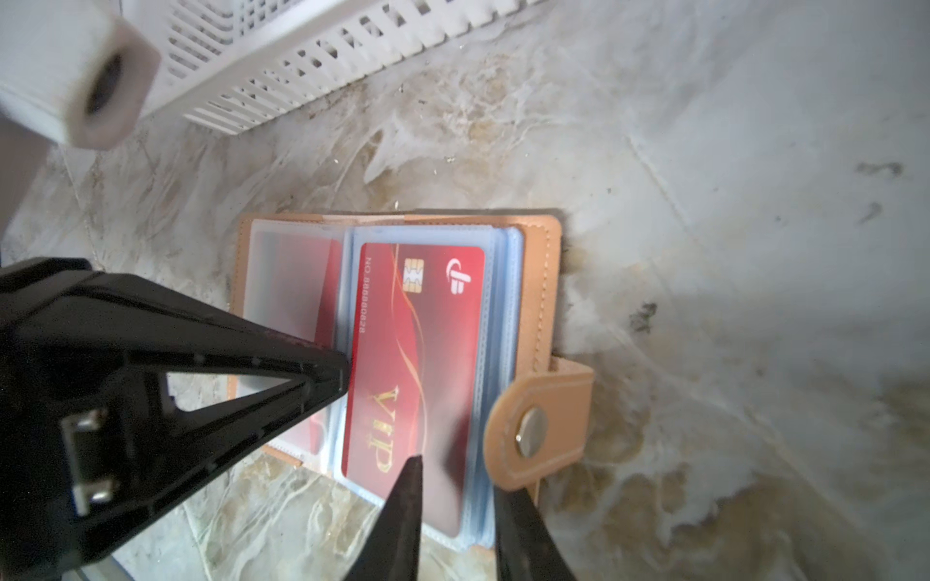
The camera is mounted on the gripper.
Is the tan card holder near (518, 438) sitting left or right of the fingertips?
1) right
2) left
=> 1
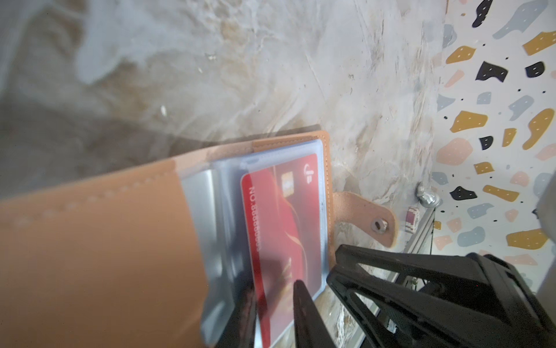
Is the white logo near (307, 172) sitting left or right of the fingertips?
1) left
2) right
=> 2
